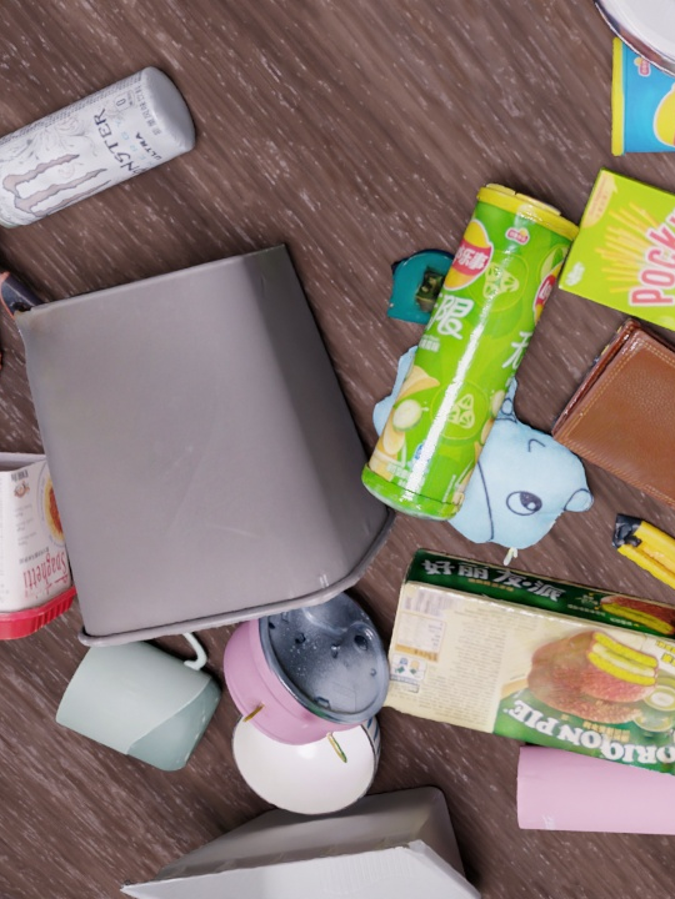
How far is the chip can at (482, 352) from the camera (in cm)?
76.1
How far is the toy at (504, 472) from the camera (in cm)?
82.6
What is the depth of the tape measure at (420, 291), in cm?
79.8
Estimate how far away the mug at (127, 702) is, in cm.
92.1
